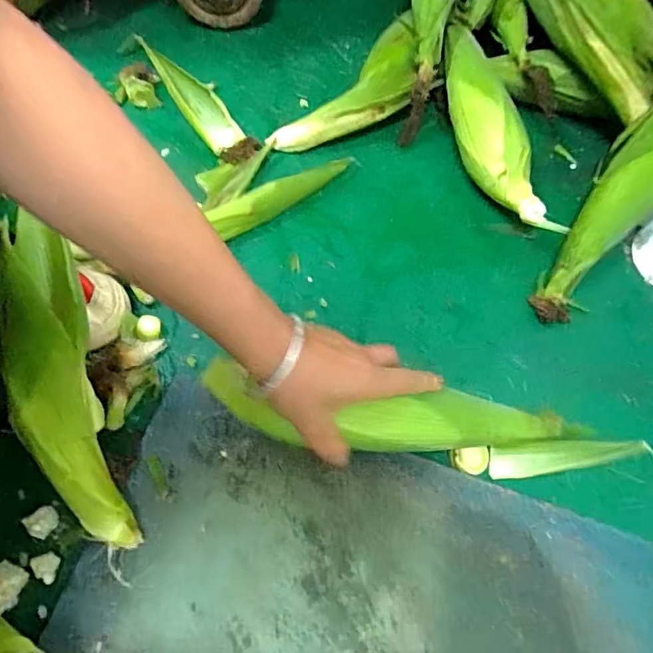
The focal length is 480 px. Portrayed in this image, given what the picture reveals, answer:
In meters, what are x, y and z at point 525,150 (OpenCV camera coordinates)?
(0.215, -0.190, 0.522)

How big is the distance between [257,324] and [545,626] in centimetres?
31.5

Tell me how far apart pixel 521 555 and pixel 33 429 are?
0.387m

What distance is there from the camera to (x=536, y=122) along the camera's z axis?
633 mm

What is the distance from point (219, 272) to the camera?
0.278 metres

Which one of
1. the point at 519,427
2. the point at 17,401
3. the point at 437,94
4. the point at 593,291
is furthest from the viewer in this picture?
the point at 437,94

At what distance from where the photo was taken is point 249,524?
1.255 feet

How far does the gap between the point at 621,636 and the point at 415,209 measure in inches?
16.84

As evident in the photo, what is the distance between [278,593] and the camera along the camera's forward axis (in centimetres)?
36.5

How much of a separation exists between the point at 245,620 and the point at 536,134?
624 millimetres

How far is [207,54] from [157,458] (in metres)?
0.595

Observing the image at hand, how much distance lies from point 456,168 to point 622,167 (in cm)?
17.0

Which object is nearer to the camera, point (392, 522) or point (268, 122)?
point (392, 522)

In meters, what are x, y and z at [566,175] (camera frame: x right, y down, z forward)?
(0.298, -0.187, 0.599)

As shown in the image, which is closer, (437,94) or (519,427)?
(519,427)

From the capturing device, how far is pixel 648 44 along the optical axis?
53.6 centimetres

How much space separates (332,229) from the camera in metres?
0.529

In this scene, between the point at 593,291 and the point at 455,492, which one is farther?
the point at 593,291

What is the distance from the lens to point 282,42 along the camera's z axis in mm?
641

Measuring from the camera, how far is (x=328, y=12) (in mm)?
765

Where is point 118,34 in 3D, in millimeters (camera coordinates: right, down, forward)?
(-274, -385, 637)

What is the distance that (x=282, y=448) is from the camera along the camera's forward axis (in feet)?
1.341

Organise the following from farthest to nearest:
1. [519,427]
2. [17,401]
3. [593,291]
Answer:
[593,291] → [519,427] → [17,401]
